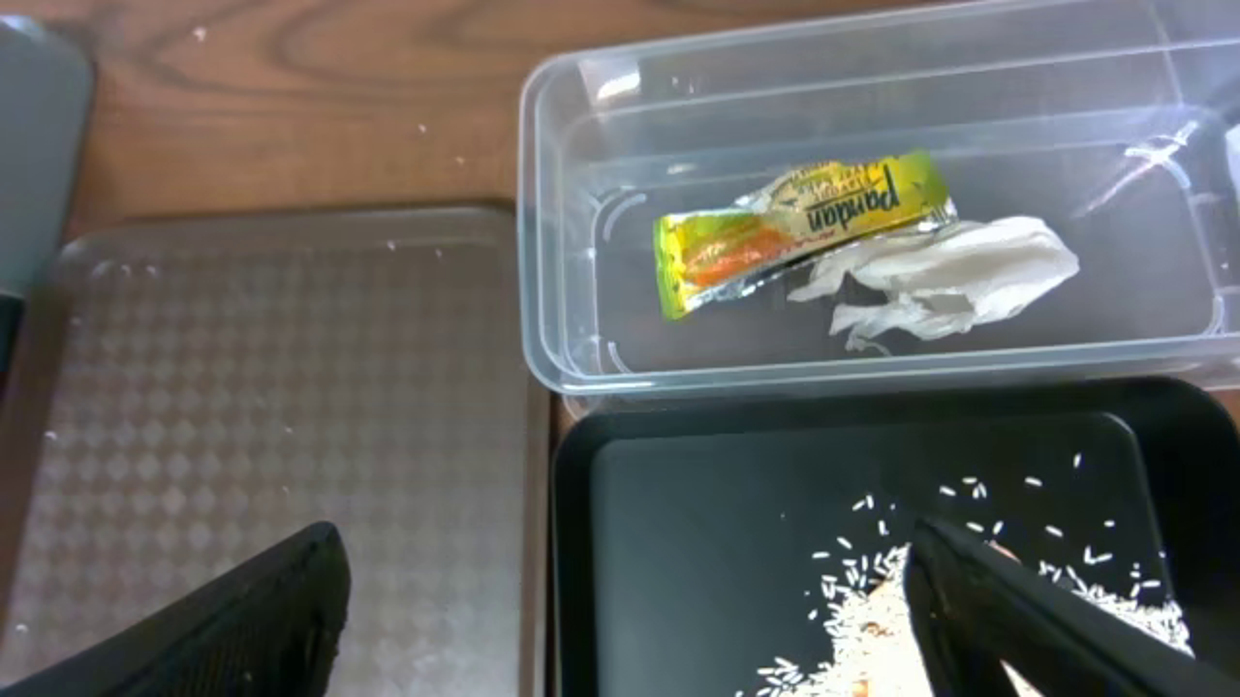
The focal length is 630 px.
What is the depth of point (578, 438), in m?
0.28
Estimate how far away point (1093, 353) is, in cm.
21.9
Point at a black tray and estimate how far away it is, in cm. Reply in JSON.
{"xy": [704, 492], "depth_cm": 29.5}
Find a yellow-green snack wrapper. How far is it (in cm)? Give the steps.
Location: (837, 202)
Edge pixels: (657, 271), (939, 173)
Apparent size = sqrt((939 - 657)**2 + (271 - 173)**2) = 299 px
Physical size ~ 13.3 cm
Distance from the camera = focal length * physical size / apparent size = 630 * 13.3 / 299 = 28.0 cm
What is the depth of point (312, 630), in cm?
8.6
